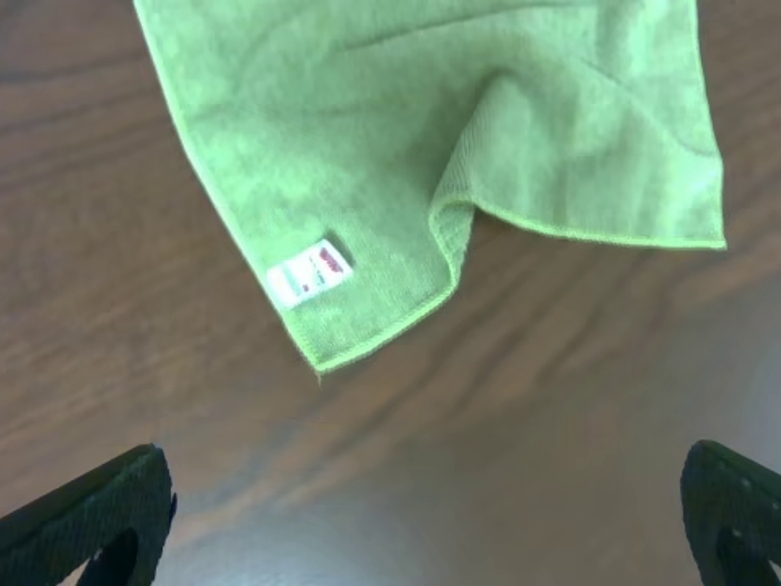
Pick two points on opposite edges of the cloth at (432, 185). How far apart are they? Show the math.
Real size ≈ 27.0 cm
Edges: (205, 185), (719, 185)
Apparent size = 719 − 205 = 514 px
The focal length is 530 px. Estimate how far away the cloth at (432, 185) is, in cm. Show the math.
Distance = focal length × real size / apparent size = 530 × 27.0 / 514 = 27.8 cm
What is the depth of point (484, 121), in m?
0.256
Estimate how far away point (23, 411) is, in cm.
23.9
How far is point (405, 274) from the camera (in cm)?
26.2
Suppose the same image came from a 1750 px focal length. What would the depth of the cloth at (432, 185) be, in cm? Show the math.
Distance = focal length × real size / apparent size = 1750 × 27.0 / 514 = 91.9 cm
